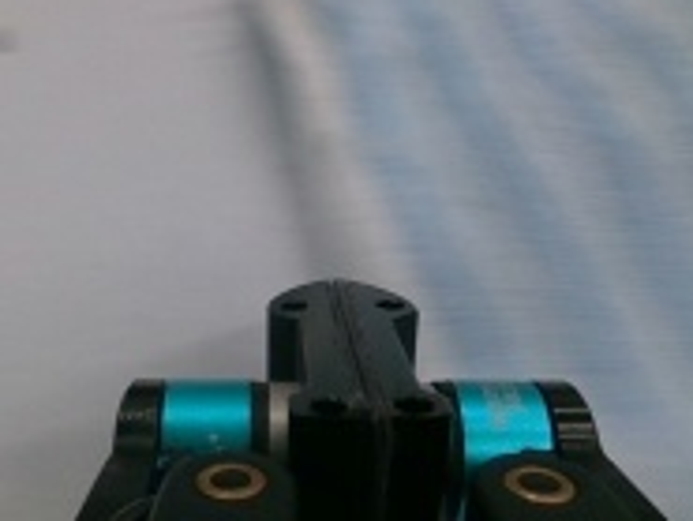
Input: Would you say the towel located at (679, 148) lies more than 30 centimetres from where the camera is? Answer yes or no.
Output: no
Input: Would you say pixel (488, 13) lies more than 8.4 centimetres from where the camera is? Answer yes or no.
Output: yes
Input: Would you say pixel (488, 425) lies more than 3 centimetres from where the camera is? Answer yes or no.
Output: yes
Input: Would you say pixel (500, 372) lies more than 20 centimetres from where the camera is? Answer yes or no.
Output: no
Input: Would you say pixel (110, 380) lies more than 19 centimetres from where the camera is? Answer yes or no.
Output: no
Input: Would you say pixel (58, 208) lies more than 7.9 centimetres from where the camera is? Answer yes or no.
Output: yes
